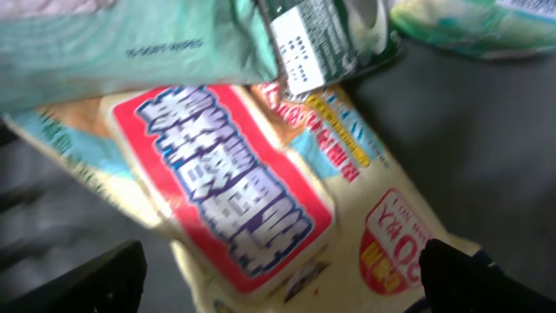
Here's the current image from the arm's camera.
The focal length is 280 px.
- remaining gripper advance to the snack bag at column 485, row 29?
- 52 millimetres
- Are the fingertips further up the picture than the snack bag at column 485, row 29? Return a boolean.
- false
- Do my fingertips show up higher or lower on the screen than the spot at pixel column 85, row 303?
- higher
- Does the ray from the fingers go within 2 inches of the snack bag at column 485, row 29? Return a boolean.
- false
